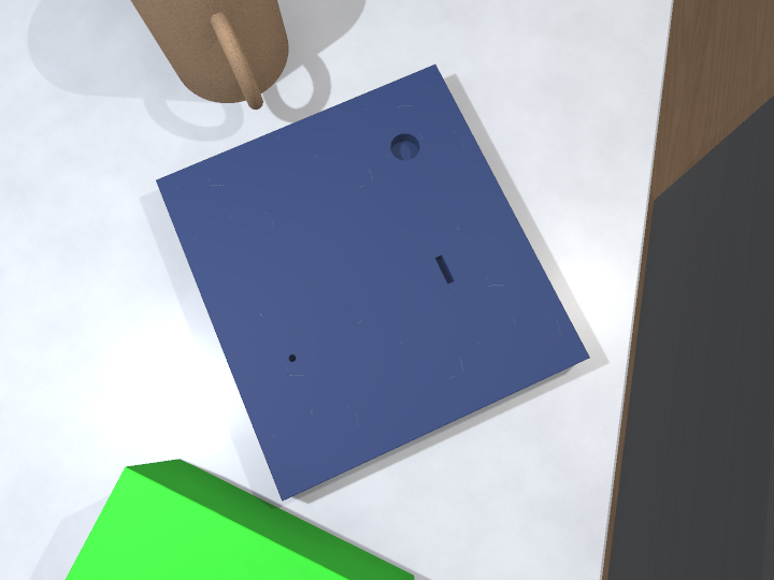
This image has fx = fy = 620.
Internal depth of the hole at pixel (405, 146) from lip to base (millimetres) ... 11
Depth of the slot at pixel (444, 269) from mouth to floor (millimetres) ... 9
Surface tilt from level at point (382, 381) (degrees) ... 0
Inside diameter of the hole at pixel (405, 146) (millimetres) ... 19
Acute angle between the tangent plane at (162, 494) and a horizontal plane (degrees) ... 1
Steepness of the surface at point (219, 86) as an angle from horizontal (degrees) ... 90
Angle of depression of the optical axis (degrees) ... 77
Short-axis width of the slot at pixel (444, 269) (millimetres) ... 5
